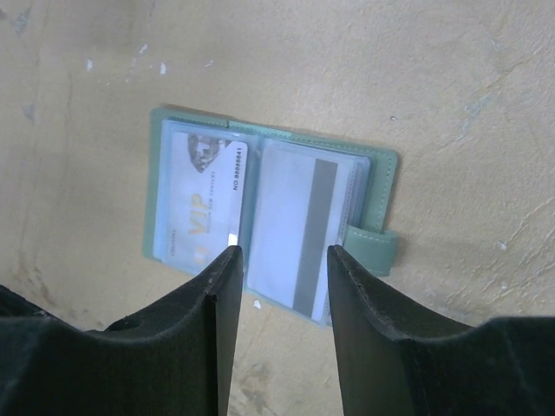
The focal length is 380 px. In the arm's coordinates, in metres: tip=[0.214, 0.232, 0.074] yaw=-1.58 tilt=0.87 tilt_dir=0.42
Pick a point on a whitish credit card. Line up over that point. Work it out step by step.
Whitish credit card: at (208, 158)
Where the gripper would land: (326, 233)
Error right in the image ~ -0.076 m
Error up in the image ~ 0.039 m
Image right, in the arm's axes = (cos(yaw), sin(yaw)) = (cos(-1.58), sin(-1.58)) = (-0.009, -1.000)
Image up, in the arm's axes = (-sin(yaw), cos(yaw)) = (1.000, -0.009)
Move = error right * image right + error up * image up = -0.076 * (-0.009, -1.000) + 0.039 * (1.000, -0.009) = (0.040, 0.076) m
New position = tip + move = (0.214, 0.232) + (0.040, 0.076) = (0.254, 0.308) m
Distance to move = sqrt(0.040**2 + 0.076**2) = 0.086 m
Lined up to begin with (within 0.02 m)? 0.086 >= 0.02, so no
